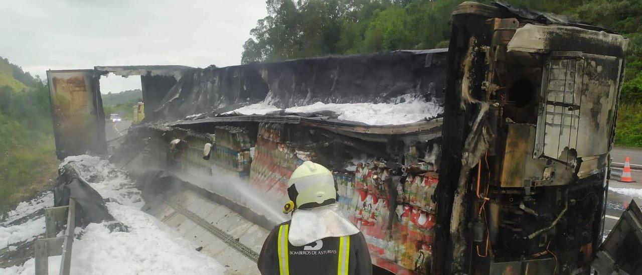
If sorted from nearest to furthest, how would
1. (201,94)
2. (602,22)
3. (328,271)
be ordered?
(328,271) → (201,94) → (602,22)

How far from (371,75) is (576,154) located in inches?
133

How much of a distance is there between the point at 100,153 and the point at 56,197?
5.55 metres

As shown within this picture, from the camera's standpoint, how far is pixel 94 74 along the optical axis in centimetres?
1202

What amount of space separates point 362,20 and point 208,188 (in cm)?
3978

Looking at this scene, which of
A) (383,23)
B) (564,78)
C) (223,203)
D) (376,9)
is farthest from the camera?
(376,9)

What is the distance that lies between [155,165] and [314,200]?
1056 centimetres

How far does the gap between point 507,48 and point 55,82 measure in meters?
12.7

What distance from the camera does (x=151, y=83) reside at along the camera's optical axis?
1328cm

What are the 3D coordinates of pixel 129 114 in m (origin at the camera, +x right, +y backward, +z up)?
(-29.52, -58.66, 3.51)

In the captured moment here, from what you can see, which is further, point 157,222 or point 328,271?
point 157,222

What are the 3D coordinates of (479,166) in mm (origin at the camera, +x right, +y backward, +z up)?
(1412, -3402, -257)

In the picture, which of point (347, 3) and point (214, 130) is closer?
point (214, 130)

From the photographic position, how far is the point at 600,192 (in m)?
3.93

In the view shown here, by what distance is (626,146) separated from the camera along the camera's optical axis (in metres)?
15.4

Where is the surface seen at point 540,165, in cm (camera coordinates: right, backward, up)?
(197, -341, -25)

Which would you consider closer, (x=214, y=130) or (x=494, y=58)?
(x=494, y=58)

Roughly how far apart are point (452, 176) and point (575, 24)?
1.73 m

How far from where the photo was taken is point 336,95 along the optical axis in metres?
6.77

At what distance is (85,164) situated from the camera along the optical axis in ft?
37.3

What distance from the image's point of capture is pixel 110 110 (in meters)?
58.8

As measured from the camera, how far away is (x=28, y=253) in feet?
21.5

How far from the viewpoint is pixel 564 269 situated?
3768mm
